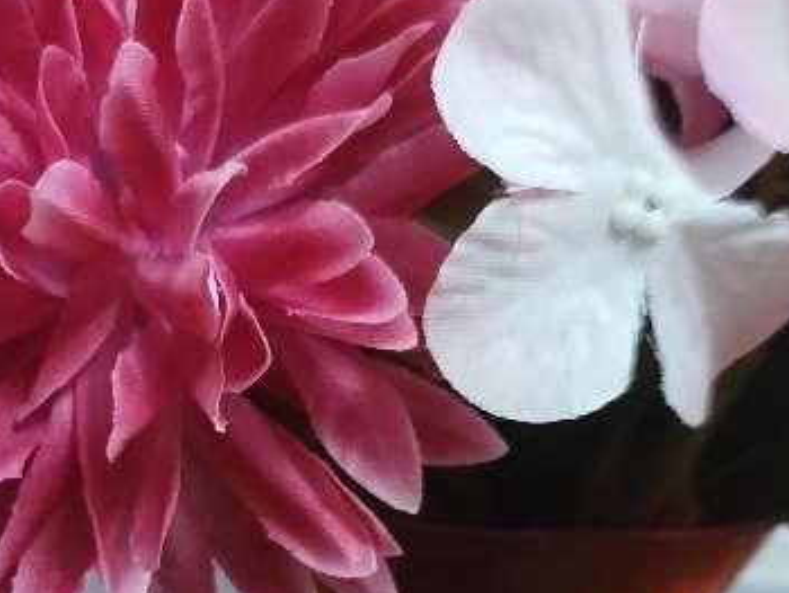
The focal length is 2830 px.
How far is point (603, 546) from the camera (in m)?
0.58
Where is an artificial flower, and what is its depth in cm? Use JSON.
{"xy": [55, 226], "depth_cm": 46.6}
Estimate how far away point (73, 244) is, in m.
0.47
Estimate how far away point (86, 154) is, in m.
0.48
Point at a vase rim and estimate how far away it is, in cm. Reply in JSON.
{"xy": [575, 530], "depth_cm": 57.6}
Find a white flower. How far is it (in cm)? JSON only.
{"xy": [594, 215], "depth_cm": 46.4}
